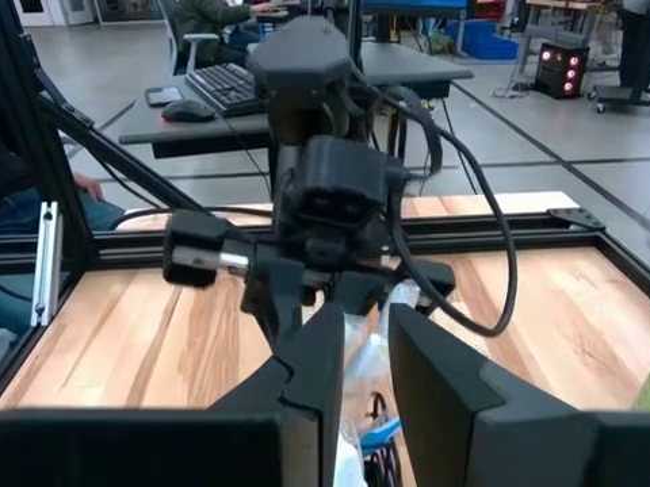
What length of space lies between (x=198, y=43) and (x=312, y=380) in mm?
2837

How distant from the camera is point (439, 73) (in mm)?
1010

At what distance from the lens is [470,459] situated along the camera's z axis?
0.06 metres

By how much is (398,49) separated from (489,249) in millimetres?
863

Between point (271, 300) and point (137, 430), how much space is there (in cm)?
22.4

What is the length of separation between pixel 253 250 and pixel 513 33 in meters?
6.00

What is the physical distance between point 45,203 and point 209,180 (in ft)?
8.07

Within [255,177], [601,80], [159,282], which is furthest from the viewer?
[601,80]

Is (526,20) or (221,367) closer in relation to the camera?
(221,367)

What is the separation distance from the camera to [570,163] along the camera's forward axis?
309.6 centimetres

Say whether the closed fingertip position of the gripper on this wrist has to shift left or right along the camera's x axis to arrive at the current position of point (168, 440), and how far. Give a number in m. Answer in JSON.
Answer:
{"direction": "left", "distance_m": 0.022}

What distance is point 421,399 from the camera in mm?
78

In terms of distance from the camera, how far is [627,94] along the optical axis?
396.3cm

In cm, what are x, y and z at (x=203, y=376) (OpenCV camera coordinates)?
(-12.3, 13.5, 44.4)

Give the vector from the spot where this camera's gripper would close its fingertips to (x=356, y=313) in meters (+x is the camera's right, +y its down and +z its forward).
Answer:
(0.008, 0.022, 0.149)

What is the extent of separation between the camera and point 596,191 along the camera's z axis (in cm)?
271.6

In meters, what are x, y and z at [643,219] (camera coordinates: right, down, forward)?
(1.767, -0.131, 2.418)

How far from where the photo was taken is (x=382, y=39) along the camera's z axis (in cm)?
138.7

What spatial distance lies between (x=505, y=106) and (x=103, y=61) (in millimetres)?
4261

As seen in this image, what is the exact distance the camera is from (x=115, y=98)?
152.81 inches

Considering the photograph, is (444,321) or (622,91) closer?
(444,321)

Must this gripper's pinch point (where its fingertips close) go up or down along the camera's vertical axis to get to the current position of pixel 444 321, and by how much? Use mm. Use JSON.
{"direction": "down", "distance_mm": 71}

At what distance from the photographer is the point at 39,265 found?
523 mm

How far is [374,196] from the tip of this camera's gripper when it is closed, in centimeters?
14.2

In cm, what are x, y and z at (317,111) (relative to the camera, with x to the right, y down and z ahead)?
(-0.5, -8.3, 27.8)

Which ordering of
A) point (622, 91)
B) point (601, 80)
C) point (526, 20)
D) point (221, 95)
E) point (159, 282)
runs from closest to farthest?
point (159, 282) → point (221, 95) → point (622, 91) → point (601, 80) → point (526, 20)

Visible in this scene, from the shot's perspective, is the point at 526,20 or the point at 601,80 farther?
the point at 526,20
